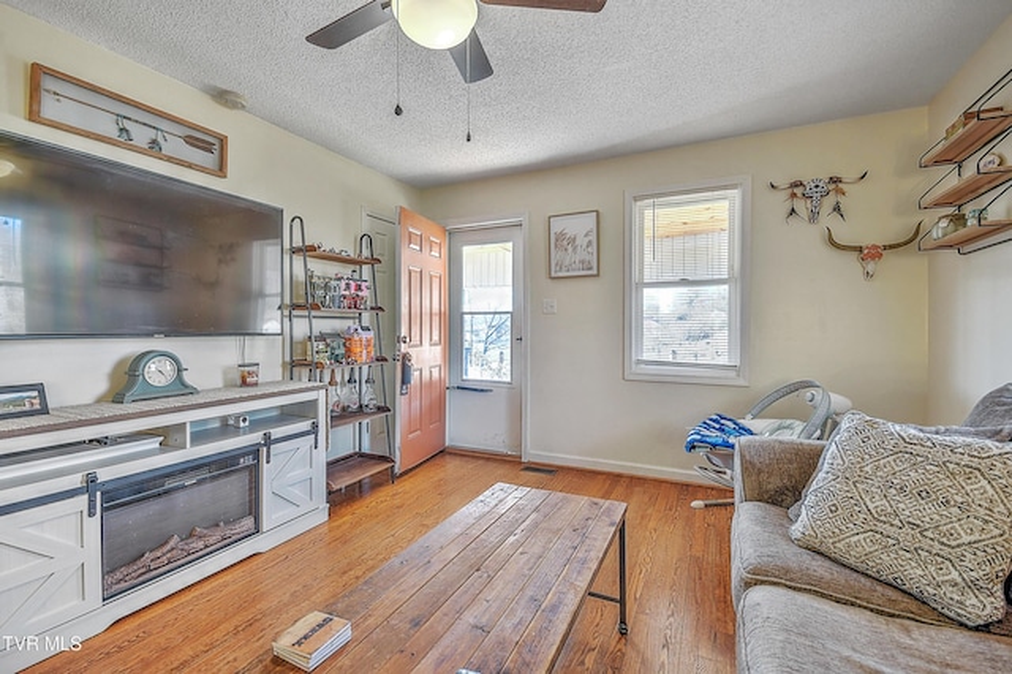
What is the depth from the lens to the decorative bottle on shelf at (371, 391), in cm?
352.3
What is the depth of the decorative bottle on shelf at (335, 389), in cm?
318.0
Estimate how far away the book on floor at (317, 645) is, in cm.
92.1
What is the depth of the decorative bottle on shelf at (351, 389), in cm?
335.9
